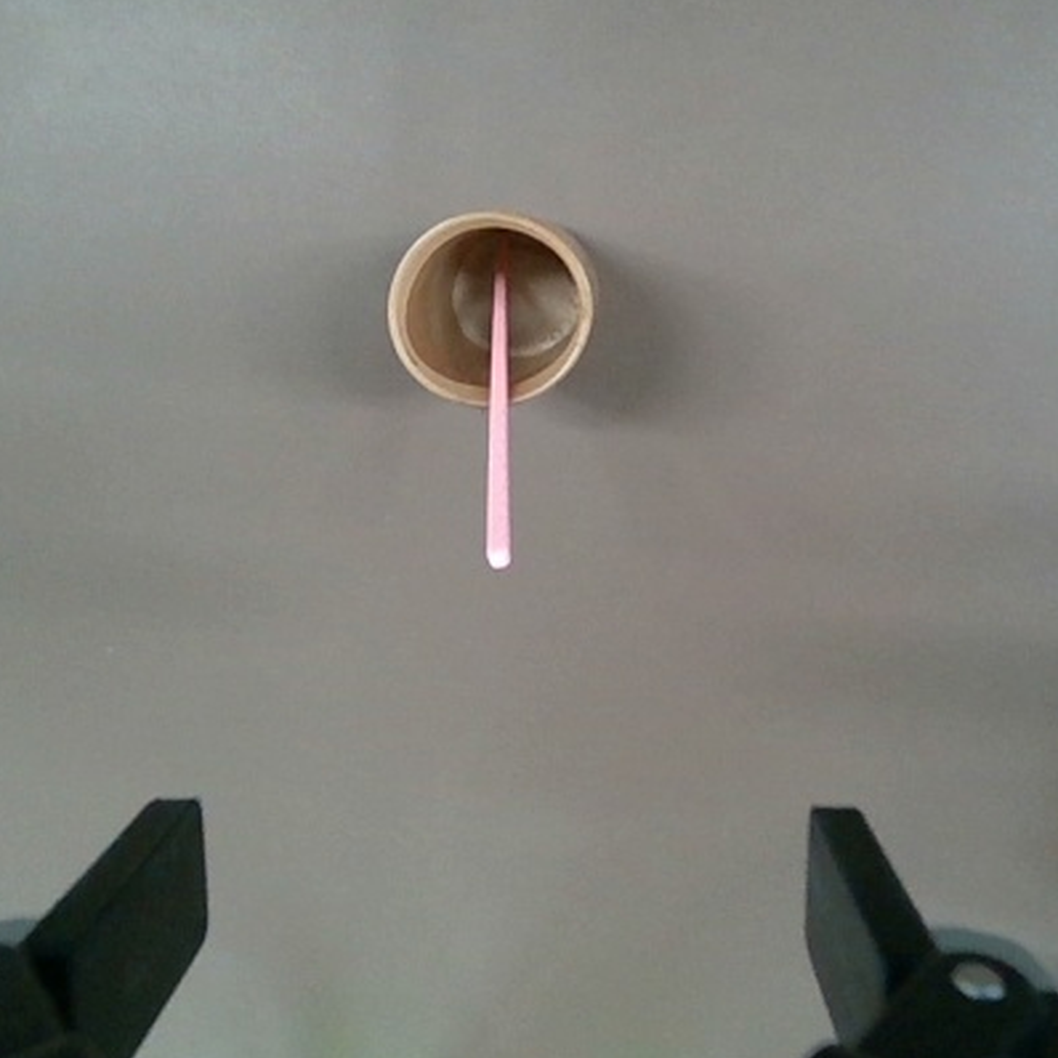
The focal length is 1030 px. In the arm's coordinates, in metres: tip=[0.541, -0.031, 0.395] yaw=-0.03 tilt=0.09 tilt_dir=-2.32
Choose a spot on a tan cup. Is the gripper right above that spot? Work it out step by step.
Tan cup: at (461, 277)
Where the gripper would land: (601, 430)
Gap right in the image ~ -0.070 m
Gap up in the image ~ 0.083 m
Image right, in the arm's axes = (cos(yaw), sin(yaw)) = (cos(-0.03), sin(-0.03)) = (1.000, -0.030)
Image up, in the arm's axes = (-sin(yaw), cos(yaw)) = (0.030, 1.000)
Move = gap right * image right + gap up * image up = -0.070 * (1.000, -0.030) + 0.083 * (0.030, 1.000) = (-0.068, 0.085) m
Target = tip + move = (0.541, -0.031) + (-0.068, 0.085) = (0.473, 0.054) m
Length of the move = sqrt((-0.068)**2 + 0.085**2) = 0.109 m
Lined up (within 0.02 m)? 0.109 >= 0.02, so no
